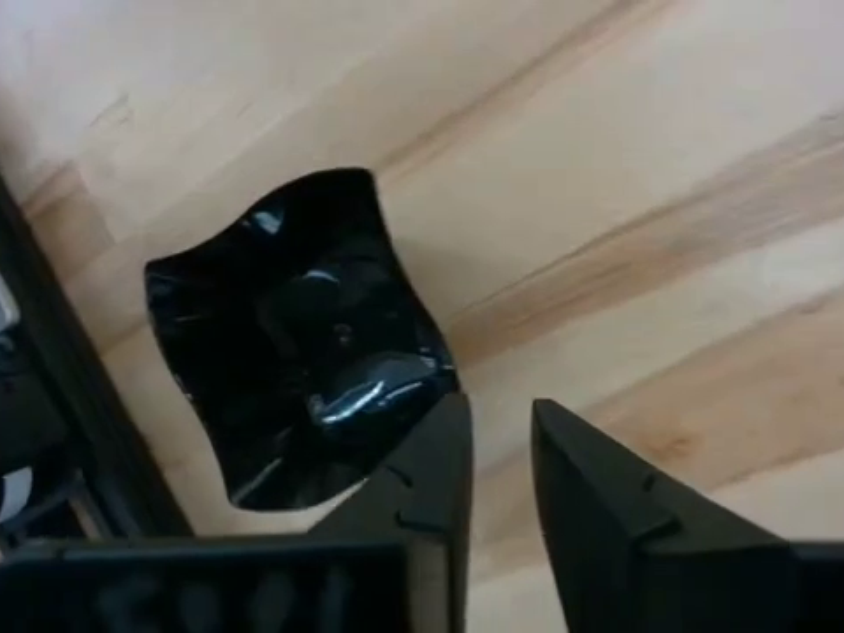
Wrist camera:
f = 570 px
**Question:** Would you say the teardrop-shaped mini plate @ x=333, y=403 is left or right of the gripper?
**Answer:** Left.

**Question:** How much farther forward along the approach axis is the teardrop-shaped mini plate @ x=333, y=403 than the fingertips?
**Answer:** 0.051 m.

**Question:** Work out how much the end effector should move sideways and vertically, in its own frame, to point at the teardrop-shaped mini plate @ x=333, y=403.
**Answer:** Left 0.045 m, down 0.024 m.

